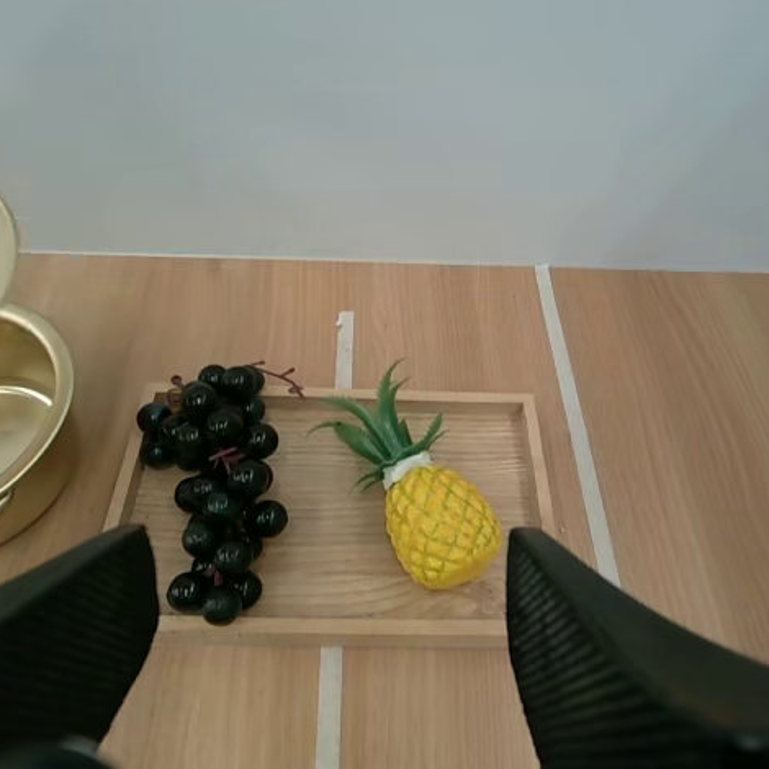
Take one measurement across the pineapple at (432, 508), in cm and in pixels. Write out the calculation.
Physical size ≈ 10.9 cm
Edges: (370, 413), (477, 576)
Size in pixels = sqrt((477 - 370)^2 + (576 - 413)^2) = 195 px
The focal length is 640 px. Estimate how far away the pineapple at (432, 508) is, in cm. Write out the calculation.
Distance from the camera = focal length * physical size / size in pixels = 640 * 10.9 / 195 = 35.8 cm
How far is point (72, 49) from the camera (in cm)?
39.0
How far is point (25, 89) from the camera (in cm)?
41.0
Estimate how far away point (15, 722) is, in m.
0.077
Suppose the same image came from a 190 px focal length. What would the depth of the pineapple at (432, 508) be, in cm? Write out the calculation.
Distance from the camera = focal length * physical size / size in pixels = 190 * 10.9 / 195 = 10.6 cm
